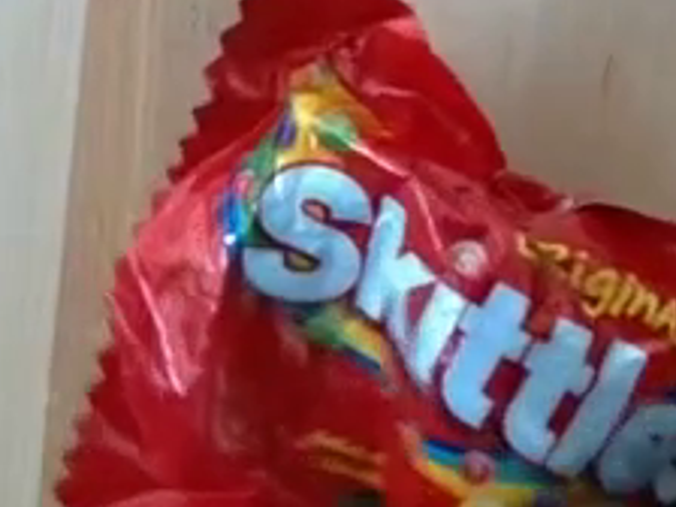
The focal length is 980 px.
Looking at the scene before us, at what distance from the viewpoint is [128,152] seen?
10.9cm

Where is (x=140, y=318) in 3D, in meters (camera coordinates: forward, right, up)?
(0.099, -0.019, -0.007)

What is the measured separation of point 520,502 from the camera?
0.089 meters

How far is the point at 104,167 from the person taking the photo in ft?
0.361

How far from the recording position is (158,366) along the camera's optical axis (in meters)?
0.098

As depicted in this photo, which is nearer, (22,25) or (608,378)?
(608,378)

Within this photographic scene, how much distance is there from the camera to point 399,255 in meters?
0.088

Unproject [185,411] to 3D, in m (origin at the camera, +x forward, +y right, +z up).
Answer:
(0.098, -0.015, -0.016)

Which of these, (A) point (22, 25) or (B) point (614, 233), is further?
(A) point (22, 25)

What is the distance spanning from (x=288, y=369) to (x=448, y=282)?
2.0cm

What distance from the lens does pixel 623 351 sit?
0.274 ft

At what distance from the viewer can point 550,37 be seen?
100 millimetres

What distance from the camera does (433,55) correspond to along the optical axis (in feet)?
0.299

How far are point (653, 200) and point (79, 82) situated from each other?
62mm

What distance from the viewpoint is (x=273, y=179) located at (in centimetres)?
9.0

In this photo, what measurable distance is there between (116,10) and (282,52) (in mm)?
23

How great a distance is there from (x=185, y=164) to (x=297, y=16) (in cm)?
1.8

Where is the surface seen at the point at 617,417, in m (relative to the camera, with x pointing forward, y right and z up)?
(0.085, 0.025, -0.015)

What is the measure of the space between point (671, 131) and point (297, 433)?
0.049 metres

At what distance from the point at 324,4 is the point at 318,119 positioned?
0.036ft
